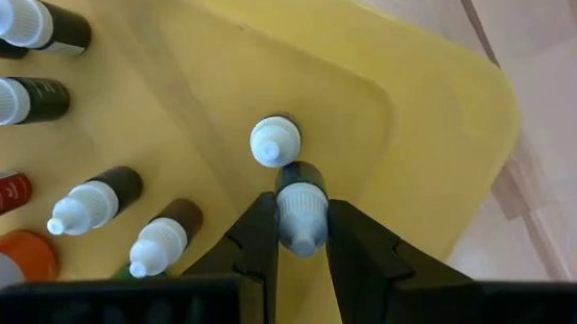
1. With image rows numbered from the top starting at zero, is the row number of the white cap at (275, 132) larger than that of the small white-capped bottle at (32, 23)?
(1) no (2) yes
2
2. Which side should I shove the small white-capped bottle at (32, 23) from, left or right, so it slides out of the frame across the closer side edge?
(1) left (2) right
2
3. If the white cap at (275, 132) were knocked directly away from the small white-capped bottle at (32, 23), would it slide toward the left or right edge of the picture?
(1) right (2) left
1
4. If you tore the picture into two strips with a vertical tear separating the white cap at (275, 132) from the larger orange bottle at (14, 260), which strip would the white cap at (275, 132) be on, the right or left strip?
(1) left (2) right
2
